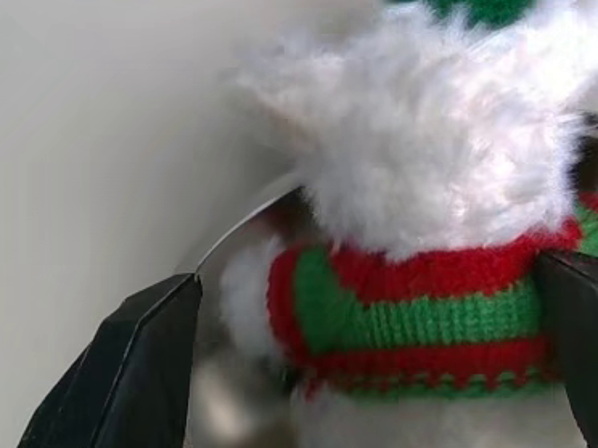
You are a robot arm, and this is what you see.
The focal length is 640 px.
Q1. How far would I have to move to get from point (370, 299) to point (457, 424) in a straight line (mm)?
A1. I get 26 millimetres.

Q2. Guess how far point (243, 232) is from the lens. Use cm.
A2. The depth is 13 centimetres.

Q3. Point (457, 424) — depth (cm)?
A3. The camera is 11 centimetres from point (457, 424).

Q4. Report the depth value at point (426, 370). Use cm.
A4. Its depth is about 11 centimetres.

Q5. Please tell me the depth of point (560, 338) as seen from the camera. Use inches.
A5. That's 4 inches.

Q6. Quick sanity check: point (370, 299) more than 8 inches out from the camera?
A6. No.

